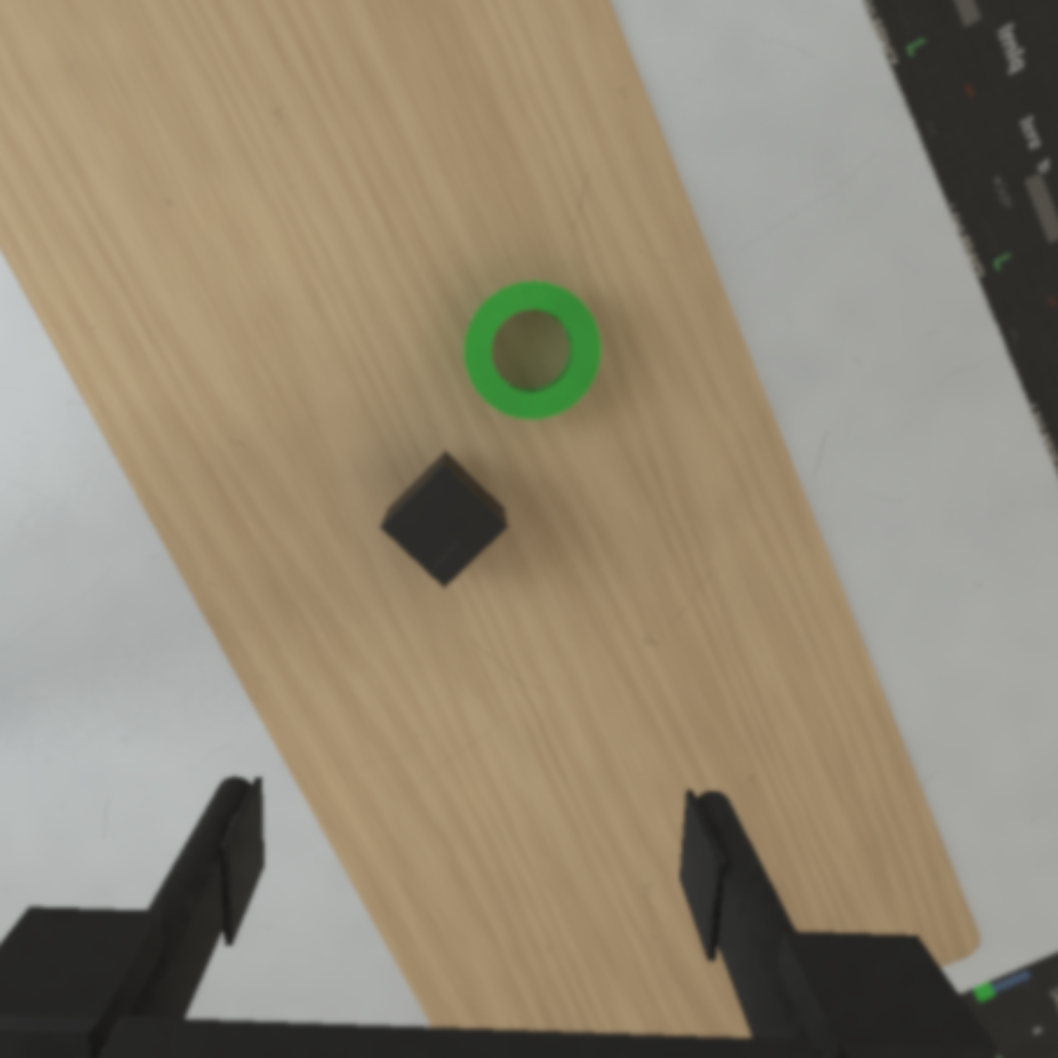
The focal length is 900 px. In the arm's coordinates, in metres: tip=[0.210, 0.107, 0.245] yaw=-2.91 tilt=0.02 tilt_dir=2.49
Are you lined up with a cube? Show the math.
Cube: at (445, 519)
Where the gripper would land: (473, 543)
Gap right in the picture ≈ -0.011 m
Gap up in the picture ≈ 0.010 m
Picture right, in the arm's axes = (cos(yaw), sin(yaw)) = (cos(-2.91), sin(-2.91)) = (-0.973, -0.230)
Picture up, in the arm's axes = (-sin(yaw), cos(yaw)) = (0.230, -0.973)
Move = gap right × picture right + gap up × picture up = -0.011 × (-0.973, -0.230) + 0.010 × (0.230, -0.973) = (0.013, -0.007) m
Goal = tip + move = (0.210, 0.107) + (0.013, -0.007) = (0.223, 0.100) m
Distance to move = √(0.013² + (-0.007)²) = 0.015 m
Lined up (within 0.02 m)? 0.015 < 0.02, so yes
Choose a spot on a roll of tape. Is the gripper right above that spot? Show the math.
Roll of tape: at (577, 354)
Where the gripper would land: (473, 543)
Gap right in the picture ≈ 0.039 m
Gap up in the picture ≈ 0.073 m
Picture right, in the arm's axes = (cos(yaw), sin(yaw)) = (cos(-2.91), sin(-2.91)) = (-0.973, -0.230)
Picture up, in the arm's axes = (-sin(yaw), cos(yaw)) = (0.230, -0.973)
Move = gap right × picture right + gap up × picture up = 0.039 × (-0.973, -0.230) + 0.073 × (0.230, -0.973) = (-0.021, -0.080) m
Goal = tip + move = (0.210, 0.107) + (-0.021, -0.080) = (0.189, 0.027) m
Distance to move = √((-0.021)² + (-0.080)²) = 0.083 m
Lined up (within 0.02 m)? 0.083 ≥ 0.02, so no
